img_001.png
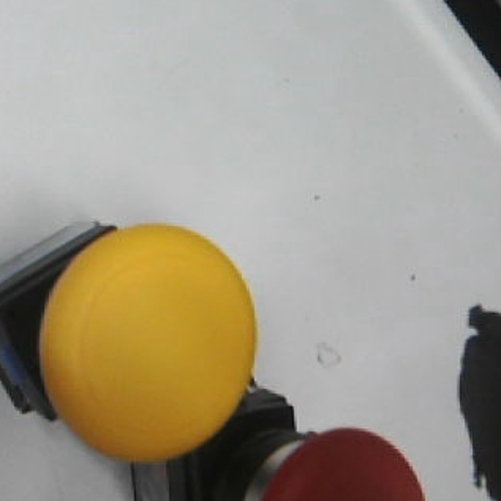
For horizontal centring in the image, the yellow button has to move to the right.
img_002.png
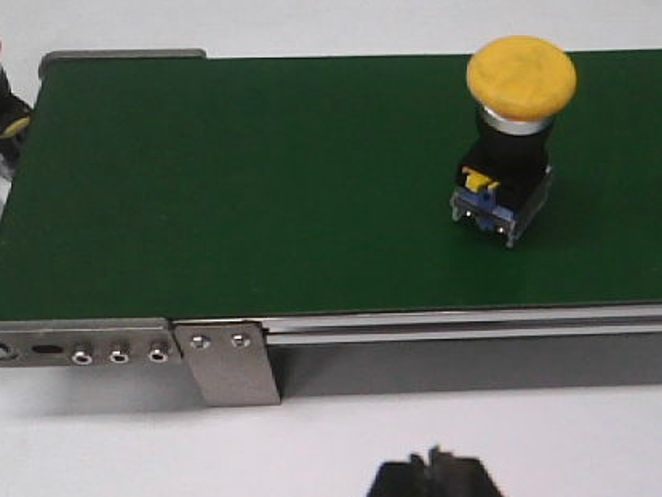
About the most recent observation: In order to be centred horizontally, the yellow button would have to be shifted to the left.
